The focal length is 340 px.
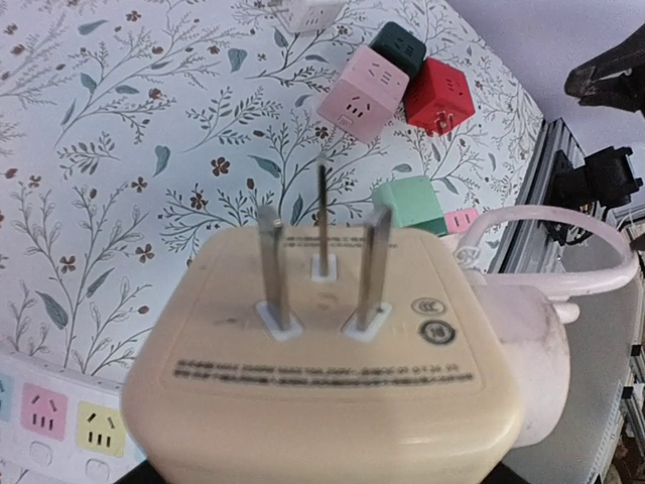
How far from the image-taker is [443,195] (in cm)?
36.4

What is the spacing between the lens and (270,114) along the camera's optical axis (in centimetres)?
30.2

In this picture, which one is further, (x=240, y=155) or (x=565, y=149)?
(x=565, y=149)

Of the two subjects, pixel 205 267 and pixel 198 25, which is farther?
pixel 198 25

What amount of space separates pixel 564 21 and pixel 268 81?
1.817 ft

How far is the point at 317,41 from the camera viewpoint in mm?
348

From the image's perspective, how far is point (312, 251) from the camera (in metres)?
0.07

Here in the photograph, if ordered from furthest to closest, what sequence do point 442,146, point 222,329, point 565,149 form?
point 565,149 > point 442,146 > point 222,329

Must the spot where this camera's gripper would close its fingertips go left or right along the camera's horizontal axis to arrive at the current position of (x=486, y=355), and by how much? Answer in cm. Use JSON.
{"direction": "right", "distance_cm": 2.3}

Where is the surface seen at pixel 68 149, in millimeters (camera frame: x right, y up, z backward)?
(-204, 71, -223)

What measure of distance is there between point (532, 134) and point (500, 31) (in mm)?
213

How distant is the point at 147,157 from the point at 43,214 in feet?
0.32

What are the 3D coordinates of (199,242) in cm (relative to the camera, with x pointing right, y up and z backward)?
(-9.2, -0.4, -25.2)

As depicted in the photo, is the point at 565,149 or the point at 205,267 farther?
the point at 565,149

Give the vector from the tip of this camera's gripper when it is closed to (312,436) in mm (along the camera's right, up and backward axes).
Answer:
(-1, 31, 60)

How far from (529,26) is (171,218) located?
2.172ft

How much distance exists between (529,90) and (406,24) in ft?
1.10

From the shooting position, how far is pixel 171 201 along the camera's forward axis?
0.25 m

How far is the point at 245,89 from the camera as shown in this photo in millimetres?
297

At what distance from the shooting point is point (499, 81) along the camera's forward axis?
492 millimetres

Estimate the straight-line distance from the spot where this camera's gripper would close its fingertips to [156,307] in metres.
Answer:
0.18

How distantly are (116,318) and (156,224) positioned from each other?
0.08m

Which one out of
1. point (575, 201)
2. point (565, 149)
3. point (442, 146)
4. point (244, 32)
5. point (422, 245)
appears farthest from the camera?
point (565, 149)

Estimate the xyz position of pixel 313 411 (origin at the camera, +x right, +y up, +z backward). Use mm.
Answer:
(-1, -19, -35)

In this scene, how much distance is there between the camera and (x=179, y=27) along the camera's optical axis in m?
0.28

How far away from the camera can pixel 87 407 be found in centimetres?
16.8

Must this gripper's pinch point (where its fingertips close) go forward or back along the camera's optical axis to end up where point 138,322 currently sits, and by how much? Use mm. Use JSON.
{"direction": "forward", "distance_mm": 128}
